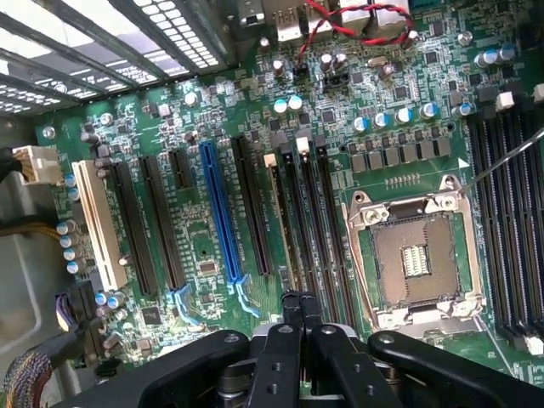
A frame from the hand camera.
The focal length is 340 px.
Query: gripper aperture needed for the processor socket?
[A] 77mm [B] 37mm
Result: A
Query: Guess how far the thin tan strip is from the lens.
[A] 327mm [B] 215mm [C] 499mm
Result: B
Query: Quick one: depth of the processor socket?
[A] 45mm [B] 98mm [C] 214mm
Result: C
